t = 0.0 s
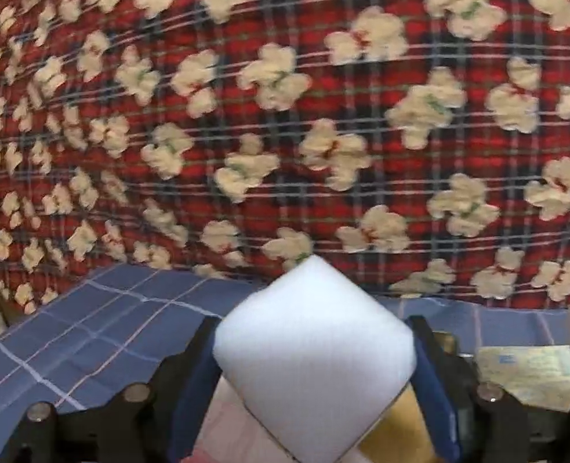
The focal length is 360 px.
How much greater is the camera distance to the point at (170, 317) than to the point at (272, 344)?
It's 29 cm farther away.
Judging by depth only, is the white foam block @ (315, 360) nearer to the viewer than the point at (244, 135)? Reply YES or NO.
YES
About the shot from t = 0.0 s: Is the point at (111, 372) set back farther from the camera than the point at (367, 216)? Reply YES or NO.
NO
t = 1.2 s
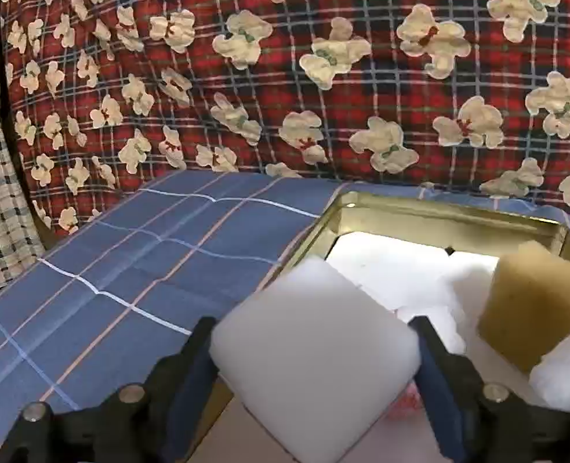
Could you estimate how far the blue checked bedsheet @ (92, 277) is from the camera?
30 cm or so.
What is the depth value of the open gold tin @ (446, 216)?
Depth: 27 cm.
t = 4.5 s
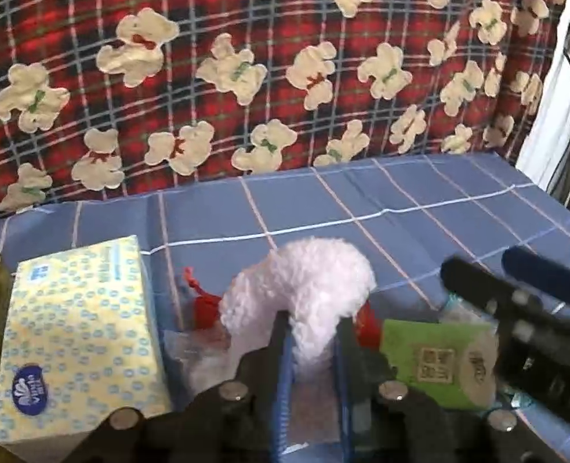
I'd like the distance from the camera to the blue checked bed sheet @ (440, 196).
The blue checked bed sheet @ (440, 196) sits about 40 cm away.
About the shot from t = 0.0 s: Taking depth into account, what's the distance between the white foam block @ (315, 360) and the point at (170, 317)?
Close to 33 cm.
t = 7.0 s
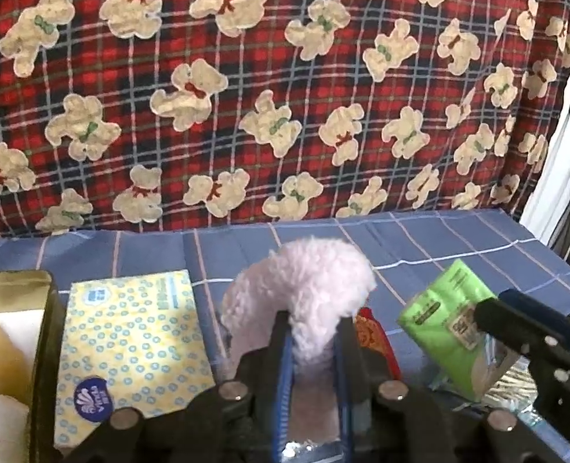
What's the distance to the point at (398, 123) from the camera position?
The camera is 43 cm from the point at (398, 123).
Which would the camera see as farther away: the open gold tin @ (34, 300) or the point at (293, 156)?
The point at (293, 156) is farther.
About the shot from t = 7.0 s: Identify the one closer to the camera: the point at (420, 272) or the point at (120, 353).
The point at (120, 353) is nearer.
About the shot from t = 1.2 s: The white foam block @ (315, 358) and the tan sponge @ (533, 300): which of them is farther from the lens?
The more distant is the tan sponge.
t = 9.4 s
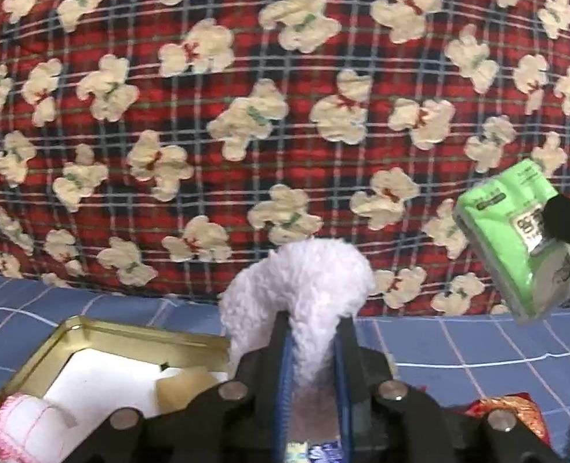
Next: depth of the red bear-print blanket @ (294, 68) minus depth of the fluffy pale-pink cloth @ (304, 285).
About 21 cm further away.
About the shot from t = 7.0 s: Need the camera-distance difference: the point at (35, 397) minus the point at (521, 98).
Estimated -34 cm.
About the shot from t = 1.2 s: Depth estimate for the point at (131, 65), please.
47 cm, roughly.
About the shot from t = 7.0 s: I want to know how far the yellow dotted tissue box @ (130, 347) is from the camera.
About 18 cm.
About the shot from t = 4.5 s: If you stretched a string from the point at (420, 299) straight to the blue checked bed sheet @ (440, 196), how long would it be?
Around 19 cm, point to point.
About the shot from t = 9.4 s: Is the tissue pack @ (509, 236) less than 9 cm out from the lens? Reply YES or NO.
NO
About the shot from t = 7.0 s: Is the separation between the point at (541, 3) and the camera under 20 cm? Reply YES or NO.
NO
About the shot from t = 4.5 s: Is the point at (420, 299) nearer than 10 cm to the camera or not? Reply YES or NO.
NO
